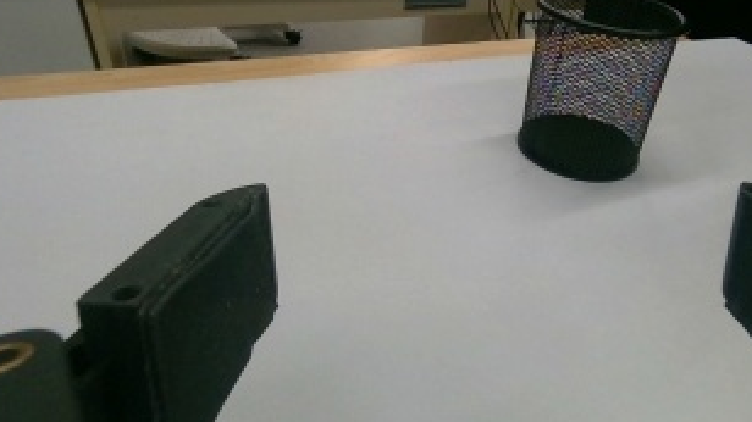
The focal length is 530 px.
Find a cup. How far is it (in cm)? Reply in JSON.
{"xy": [609, 32], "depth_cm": 28.2}
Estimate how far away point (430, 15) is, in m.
1.750
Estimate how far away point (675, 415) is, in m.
0.197
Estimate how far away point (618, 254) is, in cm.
27.4
